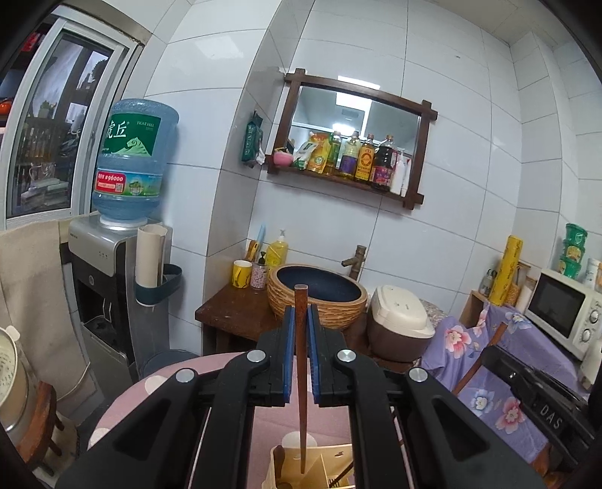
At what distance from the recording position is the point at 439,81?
83.3 cm

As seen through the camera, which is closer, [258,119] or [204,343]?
[258,119]

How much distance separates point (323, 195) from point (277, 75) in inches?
24.94

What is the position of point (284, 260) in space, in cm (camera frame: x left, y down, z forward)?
(8.1, 3.8, 109.9)

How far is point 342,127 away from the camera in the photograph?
98.7cm

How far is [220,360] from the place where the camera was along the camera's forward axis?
53.1 cm

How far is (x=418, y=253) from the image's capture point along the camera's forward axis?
106.3 cm

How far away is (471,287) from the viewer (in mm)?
1058

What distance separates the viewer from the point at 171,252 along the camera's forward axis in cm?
77.1

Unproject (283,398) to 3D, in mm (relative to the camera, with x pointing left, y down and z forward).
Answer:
(6, 45, 61)

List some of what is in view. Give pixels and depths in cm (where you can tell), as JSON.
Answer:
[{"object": "rice cooker", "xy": [398, 323], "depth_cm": 63.6}, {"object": "woven basin", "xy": [320, 293]}, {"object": "brown wooden chopstick", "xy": [301, 376]}, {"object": "cream utensil caddy", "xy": [323, 470]}, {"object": "water dispenser", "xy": [112, 282]}]

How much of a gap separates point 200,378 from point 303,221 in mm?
1054

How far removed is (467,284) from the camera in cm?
105.7

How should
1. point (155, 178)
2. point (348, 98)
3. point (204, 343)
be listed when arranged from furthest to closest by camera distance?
point (348, 98)
point (204, 343)
point (155, 178)

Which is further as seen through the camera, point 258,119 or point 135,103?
point 258,119

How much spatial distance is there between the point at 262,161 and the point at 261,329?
0.607m

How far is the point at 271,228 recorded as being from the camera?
1.122m

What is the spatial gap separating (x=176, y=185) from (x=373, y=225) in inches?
34.43
